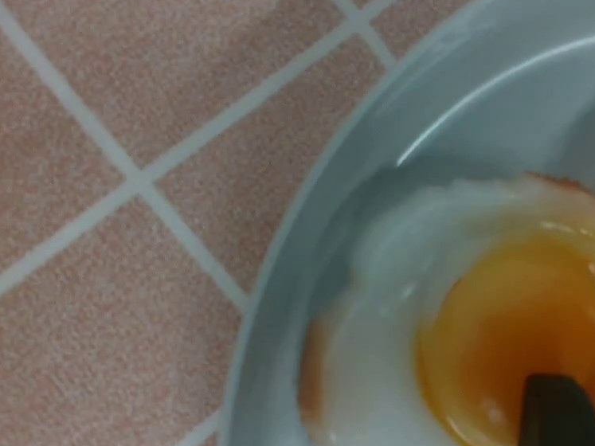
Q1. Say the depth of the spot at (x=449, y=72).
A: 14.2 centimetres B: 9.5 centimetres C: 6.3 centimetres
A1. A: 14.2 centimetres

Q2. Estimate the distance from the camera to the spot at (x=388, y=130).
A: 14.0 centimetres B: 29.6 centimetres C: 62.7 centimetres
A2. A: 14.0 centimetres

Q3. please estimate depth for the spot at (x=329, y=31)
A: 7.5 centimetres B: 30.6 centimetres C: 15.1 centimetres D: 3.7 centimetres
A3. C: 15.1 centimetres

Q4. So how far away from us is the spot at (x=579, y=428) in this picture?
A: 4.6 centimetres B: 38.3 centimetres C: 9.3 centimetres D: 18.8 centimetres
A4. C: 9.3 centimetres

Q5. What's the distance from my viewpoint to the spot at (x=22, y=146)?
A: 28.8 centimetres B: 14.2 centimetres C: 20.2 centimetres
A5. B: 14.2 centimetres

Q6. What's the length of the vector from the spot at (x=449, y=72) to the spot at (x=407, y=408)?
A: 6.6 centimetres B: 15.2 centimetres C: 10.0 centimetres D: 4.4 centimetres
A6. A: 6.6 centimetres

